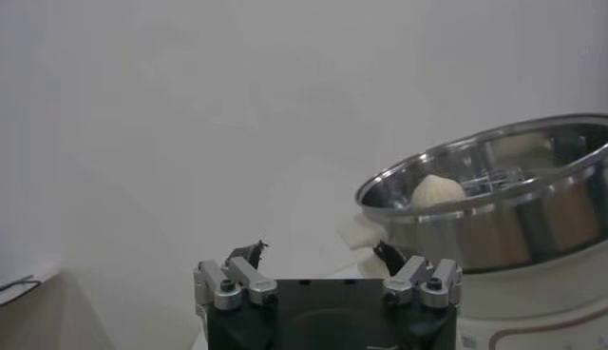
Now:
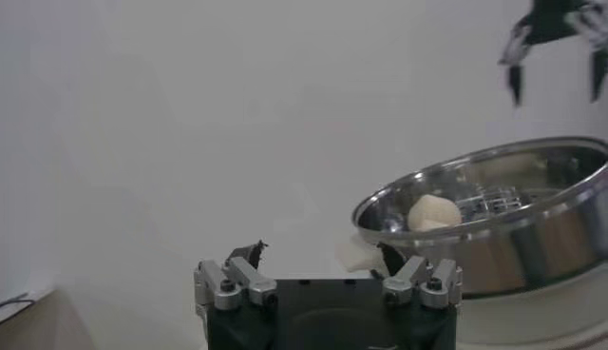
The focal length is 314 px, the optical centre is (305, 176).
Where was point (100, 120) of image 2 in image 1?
[102, 103]
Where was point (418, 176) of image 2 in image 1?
[423, 157]
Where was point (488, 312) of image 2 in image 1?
[492, 287]
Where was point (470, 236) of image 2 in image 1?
[474, 210]
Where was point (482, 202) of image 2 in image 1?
[486, 182]
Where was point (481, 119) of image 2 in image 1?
[486, 102]
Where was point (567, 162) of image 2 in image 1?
[574, 140]
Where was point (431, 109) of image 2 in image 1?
[436, 92]
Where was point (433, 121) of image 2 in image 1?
[438, 104]
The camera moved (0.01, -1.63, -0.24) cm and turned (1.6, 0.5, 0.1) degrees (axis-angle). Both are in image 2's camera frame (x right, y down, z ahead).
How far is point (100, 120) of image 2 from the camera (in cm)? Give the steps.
In image 1: (102, 103)
Lens distortion: small
Without the rotation = (102, 103) rotated by (-1.6, -0.5, -0.1) degrees = (99, 112)
Disparity in y = 112 - 120 = -8 px, too small to triangulate
Depth ≈ 63.6 cm
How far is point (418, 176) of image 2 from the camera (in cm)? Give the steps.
In image 1: (423, 157)
Lens distortion: small
Without the rotation = (423, 157) rotated by (-1.6, -0.5, -0.1) degrees = (420, 166)
Disparity in y = 166 - 176 = -10 px
Pixels from centre = 166 - 176 = -10 px
Depth = (focal length × move down - pixels from centre × move ahead) / disparity = (314 × (-1.63) - (-10) × (-0.24)) / (-10) = (-511.82 - 2.4) / (-10) = -514.22 / (-10) = 51.4 cm
